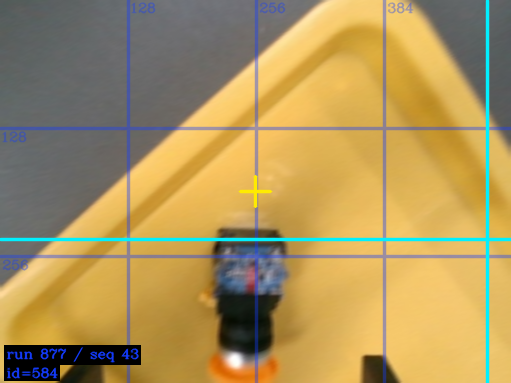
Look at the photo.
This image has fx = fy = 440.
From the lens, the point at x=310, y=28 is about 0.19 meters away.
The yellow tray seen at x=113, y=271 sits 0.23 meters from the camera.
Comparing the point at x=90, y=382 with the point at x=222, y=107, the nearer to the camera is the point at x=90, y=382.
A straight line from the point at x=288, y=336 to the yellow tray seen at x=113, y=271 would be 0.11 meters long.
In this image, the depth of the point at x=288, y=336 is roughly 0.25 meters.
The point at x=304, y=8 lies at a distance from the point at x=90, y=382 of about 0.19 meters.
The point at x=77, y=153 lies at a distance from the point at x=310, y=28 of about 0.13 meters.
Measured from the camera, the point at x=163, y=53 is 0.21 meters away.
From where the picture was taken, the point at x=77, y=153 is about 0.22 meters away.
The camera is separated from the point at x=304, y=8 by 0.22 meters.
